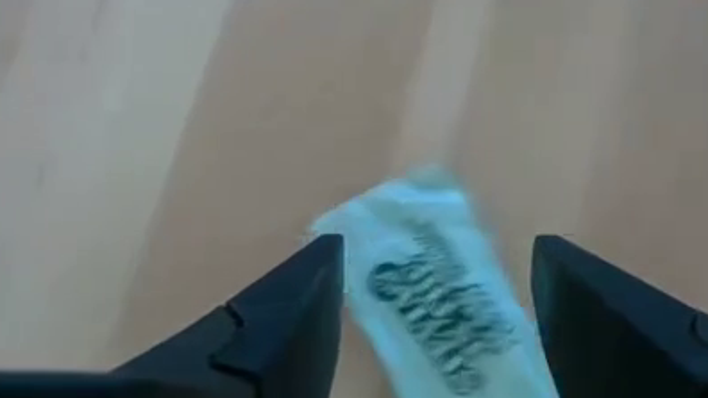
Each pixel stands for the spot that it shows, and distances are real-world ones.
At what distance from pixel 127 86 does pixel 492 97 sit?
8.6 cm

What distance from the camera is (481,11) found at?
0.435 ft

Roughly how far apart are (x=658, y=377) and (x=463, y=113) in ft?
0.26

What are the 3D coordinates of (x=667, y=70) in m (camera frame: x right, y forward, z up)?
(0.072, 0.129, 0.029)

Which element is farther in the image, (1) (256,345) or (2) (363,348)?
(2) (363,348)

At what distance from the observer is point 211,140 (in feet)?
0.44

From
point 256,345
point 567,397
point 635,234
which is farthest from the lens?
point 635,234

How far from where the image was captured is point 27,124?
13.7 cm

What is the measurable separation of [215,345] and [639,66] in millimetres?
113

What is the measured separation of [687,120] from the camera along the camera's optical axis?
0.13 metres

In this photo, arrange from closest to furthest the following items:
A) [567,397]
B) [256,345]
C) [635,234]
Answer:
[256,345]
[567,397]
[635,234]

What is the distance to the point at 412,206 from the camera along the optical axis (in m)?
0.13

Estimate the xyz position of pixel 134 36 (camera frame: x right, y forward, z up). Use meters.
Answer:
(-0.052, 0.138, 0.039)

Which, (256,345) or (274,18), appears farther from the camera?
(274,18)

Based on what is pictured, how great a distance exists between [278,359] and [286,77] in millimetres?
82

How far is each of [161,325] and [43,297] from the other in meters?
0.03

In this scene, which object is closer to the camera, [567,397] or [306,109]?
[567,397]

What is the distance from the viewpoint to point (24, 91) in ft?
0.45

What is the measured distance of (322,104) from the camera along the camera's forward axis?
0.437 ft

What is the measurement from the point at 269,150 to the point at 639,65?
0.286 ft

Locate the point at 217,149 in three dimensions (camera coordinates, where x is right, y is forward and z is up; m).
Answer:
(-0.031, 0.134, 0.012)

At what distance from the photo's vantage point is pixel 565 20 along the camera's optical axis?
13.1 cm

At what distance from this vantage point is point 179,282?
5.19 inches
